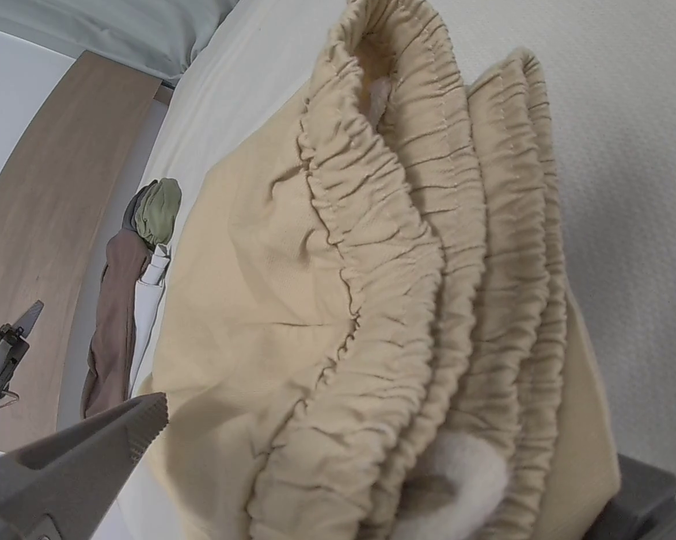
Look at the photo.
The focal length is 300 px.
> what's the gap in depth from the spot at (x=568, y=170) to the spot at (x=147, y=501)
About 16.0 centimetres.
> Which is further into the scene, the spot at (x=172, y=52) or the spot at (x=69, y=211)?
The spot at (x=172, y=52).
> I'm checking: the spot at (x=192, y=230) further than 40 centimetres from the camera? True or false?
False.
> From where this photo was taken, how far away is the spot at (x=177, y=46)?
About 91.9 centimetres.
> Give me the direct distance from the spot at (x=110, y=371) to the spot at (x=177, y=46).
About 124.7 centimetres.
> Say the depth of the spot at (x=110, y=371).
About 38.2 centimetres.
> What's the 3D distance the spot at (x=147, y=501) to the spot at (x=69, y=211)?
About 91.1 centimetres.
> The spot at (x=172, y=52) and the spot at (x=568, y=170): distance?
About 143.8 centimetres.
